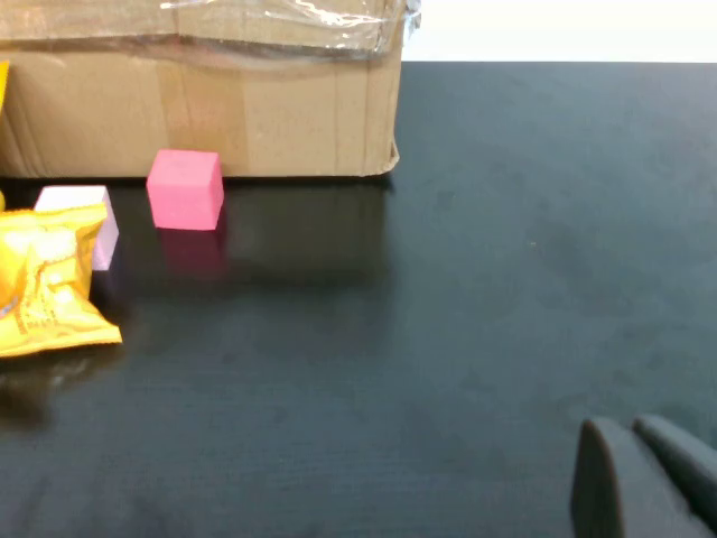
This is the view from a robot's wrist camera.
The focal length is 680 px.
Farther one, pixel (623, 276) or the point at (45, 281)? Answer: Pixel (623, 276)
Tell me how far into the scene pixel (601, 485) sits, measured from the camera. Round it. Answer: 10 centimeters
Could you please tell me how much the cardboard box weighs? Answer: I can't tell the box's weight from a photo.
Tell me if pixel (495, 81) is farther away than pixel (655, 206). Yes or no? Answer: Yes
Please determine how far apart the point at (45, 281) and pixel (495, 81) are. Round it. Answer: 41 centimeters
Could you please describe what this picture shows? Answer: A dark, slightly reflective surface holds a cardboard box with clear plastic tape or wrap, a bright pink cube, a pale pink block and a shiny yellow packet at the left, while dark gripper fingers show at the lower right.
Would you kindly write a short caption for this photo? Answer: A pink cube and a shiny yellow packet rest near a cardboard box on a dark tabletop.
